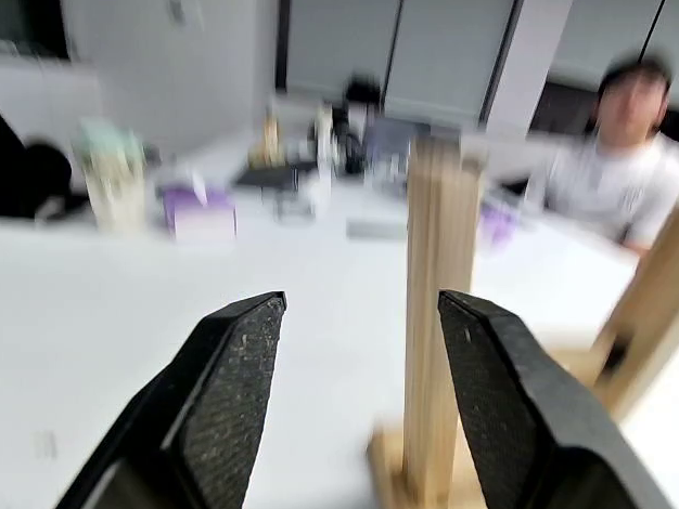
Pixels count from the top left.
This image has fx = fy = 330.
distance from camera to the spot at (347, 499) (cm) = 21
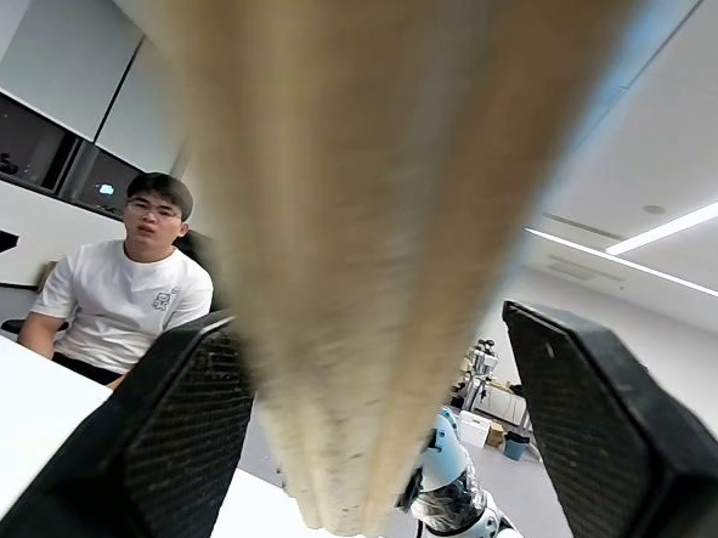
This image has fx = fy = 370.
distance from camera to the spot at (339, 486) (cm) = 11
